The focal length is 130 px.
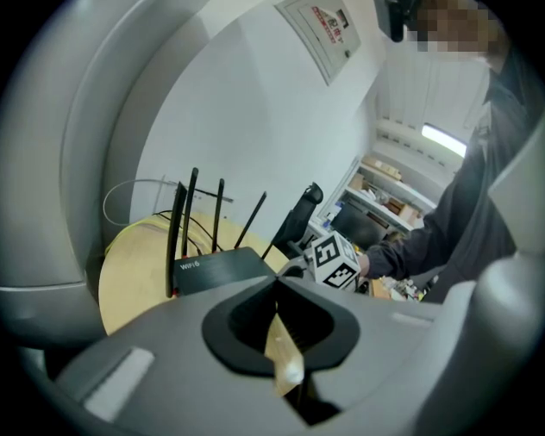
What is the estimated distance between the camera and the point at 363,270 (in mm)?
238

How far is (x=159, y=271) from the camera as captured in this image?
20.7 centimetres

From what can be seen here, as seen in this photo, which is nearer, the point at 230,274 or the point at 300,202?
the point at 230,274

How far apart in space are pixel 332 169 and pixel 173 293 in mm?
1636

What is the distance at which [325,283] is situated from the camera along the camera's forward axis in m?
0.20

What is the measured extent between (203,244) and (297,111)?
2.174ft

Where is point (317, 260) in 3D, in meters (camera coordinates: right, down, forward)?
(0.083, 0.079, 0.226)

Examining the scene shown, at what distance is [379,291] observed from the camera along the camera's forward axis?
80.9cm

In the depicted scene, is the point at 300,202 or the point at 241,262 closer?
the point at 241,262

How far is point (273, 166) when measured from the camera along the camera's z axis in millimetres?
617

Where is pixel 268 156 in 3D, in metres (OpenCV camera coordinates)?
(-0.018, -0.284, 0.565)

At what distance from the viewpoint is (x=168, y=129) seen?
0.944 feet

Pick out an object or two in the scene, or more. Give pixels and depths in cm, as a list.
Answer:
- router (219, 268): 26.5 cm

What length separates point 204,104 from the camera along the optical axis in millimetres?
304

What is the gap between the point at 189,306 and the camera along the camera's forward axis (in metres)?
0.06

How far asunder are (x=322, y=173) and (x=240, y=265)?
1314 mm

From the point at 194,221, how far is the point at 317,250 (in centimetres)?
38.6

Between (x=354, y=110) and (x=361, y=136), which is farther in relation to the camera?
(x=361, y=136)
